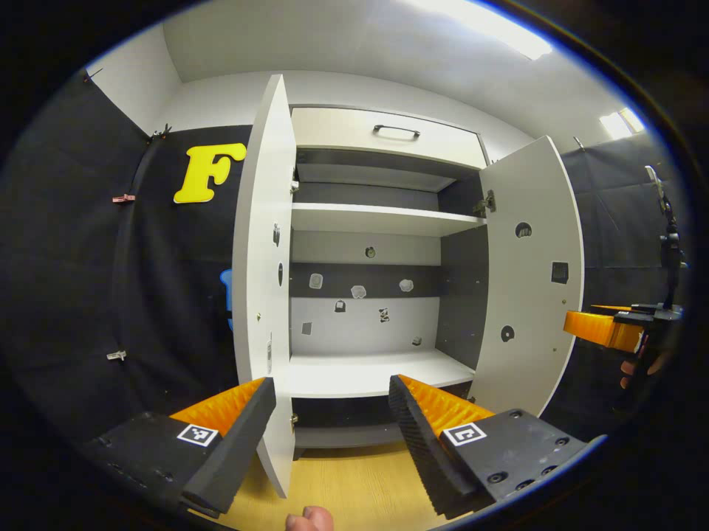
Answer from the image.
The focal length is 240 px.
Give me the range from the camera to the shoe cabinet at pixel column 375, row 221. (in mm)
roughly 539mm

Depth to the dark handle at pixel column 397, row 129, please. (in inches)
roughly 18.0in

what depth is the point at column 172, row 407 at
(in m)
roughly 0.579m

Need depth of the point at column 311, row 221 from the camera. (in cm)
roughly 54.3cm

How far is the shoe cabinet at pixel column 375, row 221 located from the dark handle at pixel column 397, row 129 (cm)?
roughly 26.1cm

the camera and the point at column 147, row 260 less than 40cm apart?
nope

